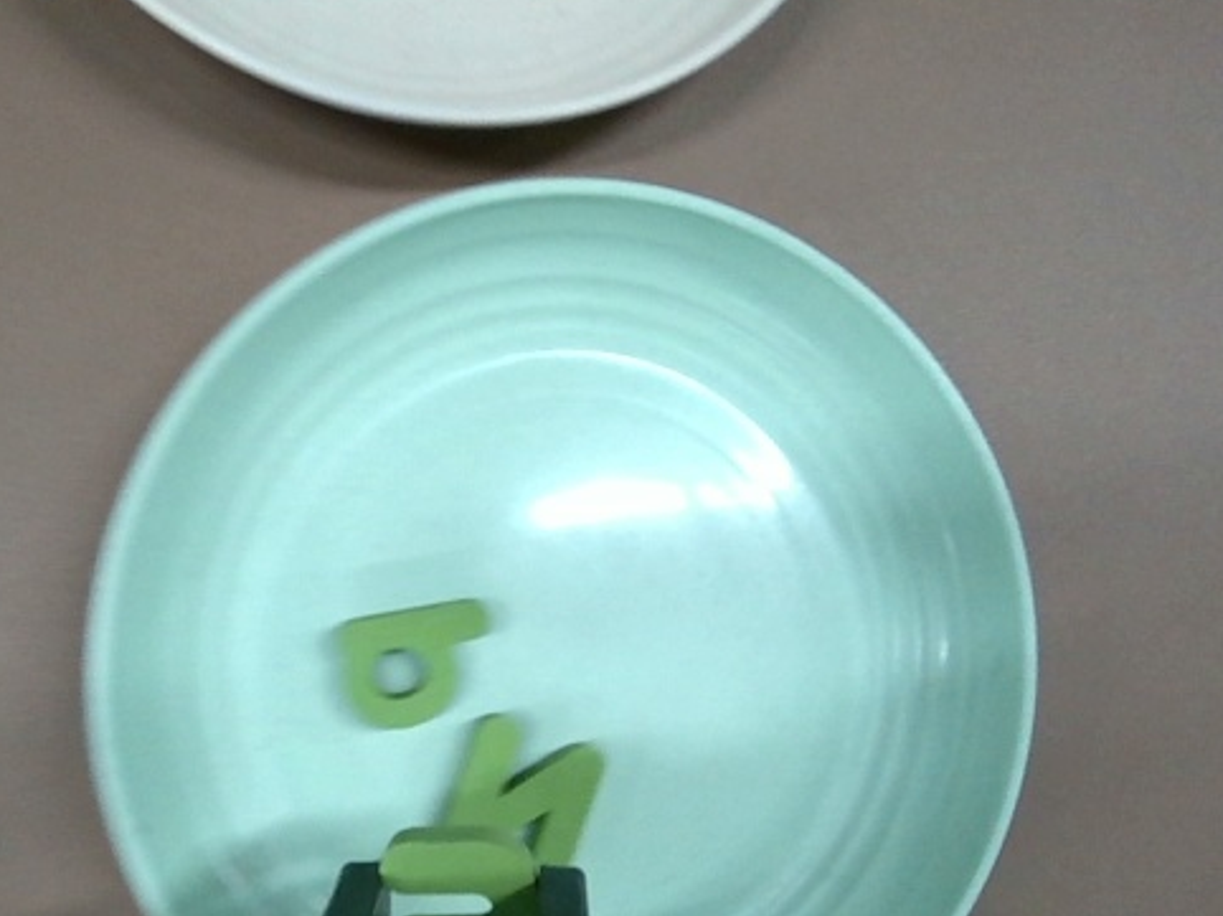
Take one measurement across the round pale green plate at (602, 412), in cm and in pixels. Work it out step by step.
Real span ≈ 19.5 cm
Opposite edges: (102, 560), (1033, 632)
Apparent span = √((1033 - 102)² + (632 - 560)²) = 934 px
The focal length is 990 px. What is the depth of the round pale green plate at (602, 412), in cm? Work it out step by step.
Depth = focal length · real span / apparent span = 990 · 19.5 / 934 = 20.7 cm
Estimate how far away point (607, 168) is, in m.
0.228
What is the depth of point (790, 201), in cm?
23.7
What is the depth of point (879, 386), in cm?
21.9
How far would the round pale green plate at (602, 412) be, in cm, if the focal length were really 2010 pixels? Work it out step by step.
Depth = focal length · real span / apparent span = 2010 · 19.5 / 934 = 42.0 cm
